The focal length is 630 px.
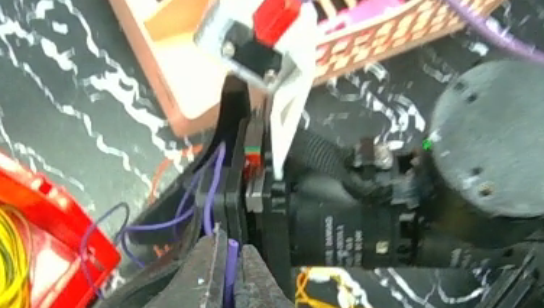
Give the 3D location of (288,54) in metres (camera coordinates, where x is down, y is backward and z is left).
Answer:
(-0.038, -0.243, -0.006)

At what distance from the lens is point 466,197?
20.8 centimetres

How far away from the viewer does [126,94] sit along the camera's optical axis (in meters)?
0.470

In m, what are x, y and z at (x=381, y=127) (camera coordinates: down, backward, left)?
(-0.021, -0.525, -0.089)

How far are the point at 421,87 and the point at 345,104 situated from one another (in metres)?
0.076

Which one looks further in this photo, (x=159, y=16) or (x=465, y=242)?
(x=159, y=16)

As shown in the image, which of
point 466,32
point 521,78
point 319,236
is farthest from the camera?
point 466,32

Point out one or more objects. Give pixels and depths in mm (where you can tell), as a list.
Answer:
- thin purple cable [230, 275]
- red bin [70, 300]: 372 mm

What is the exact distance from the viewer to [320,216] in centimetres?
28.0

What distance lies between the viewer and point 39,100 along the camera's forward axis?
0.449 m

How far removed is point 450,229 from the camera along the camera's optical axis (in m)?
0.246

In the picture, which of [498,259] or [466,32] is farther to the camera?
[466,32]

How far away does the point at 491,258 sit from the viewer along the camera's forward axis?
281mm

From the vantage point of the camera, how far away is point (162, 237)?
14.39 inches

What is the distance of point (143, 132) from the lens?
1.521ft

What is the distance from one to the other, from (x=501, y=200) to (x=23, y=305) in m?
0.293

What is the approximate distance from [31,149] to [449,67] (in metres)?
0.360

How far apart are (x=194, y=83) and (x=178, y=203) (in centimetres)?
15.9
